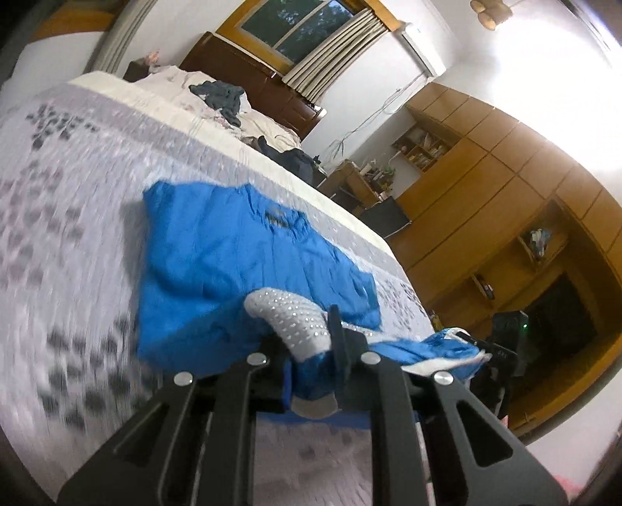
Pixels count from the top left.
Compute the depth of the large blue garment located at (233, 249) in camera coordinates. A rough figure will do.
31 centimeters.
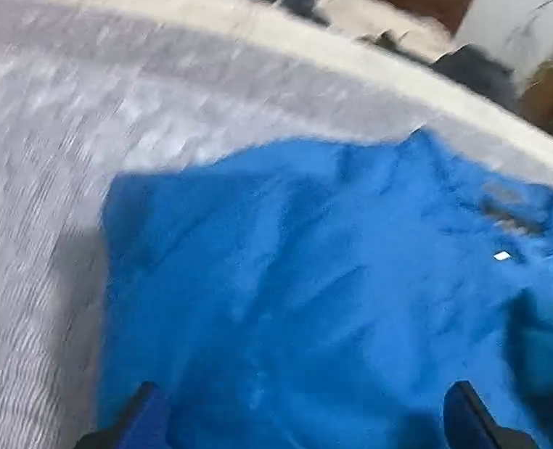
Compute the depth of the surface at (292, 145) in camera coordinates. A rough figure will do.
26 centimeters.
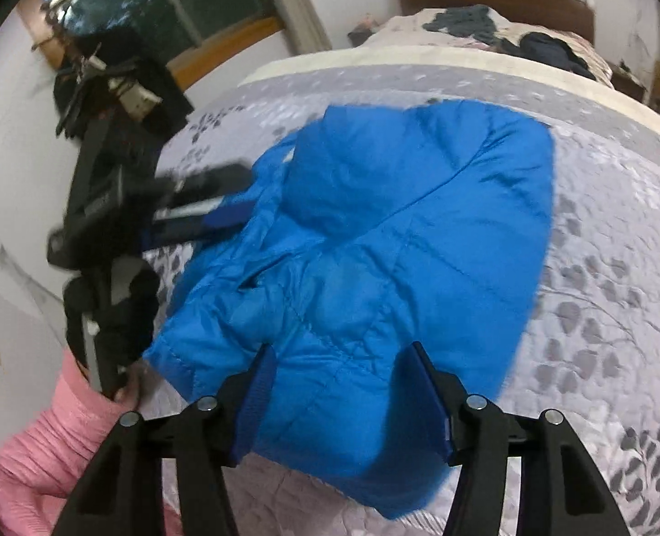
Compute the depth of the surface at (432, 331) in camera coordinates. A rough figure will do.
12 centimeters.
